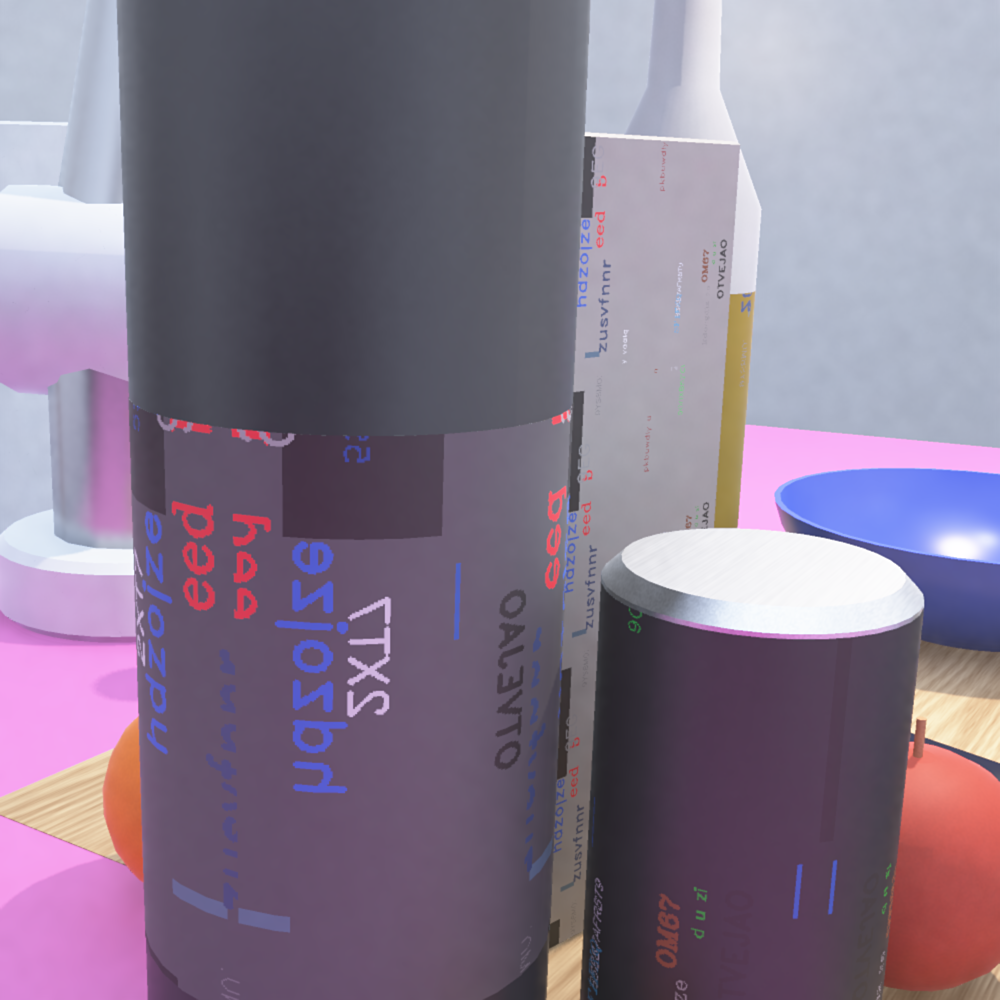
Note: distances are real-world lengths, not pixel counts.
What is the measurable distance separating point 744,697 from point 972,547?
1.609 ft

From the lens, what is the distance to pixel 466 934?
26.9 centimetres

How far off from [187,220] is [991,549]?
56.5cm

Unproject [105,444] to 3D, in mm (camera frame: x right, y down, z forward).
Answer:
(-168, -24, 591)

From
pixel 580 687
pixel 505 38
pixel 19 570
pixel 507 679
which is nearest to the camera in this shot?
pixel 505 38

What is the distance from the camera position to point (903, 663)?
0.271m

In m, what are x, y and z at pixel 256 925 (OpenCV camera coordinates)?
(-0.046, 0.080, 0.261)

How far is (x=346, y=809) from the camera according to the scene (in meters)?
0.254

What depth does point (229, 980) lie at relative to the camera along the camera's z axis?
266mm

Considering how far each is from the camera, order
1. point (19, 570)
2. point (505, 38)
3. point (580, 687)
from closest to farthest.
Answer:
point (505, 38) → point (580, 687) → point (19, 570)

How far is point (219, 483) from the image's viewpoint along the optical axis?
9.60 inches

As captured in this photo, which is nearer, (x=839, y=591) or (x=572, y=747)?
(x=839, y=591)

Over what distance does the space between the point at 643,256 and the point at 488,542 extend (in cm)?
11.7

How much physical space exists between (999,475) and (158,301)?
57.2cm

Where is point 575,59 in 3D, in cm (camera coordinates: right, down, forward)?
(1.4, -7.9, 25.0)

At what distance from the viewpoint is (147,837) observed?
0.280 meters

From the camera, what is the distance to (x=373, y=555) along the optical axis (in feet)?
0.797

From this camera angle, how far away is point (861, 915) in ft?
0.915

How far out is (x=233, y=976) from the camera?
0.266m

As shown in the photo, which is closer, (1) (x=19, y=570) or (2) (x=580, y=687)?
(2) (x=580, y=687)

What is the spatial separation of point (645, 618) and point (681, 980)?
7.4 centimetres

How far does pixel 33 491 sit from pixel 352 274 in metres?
2.030
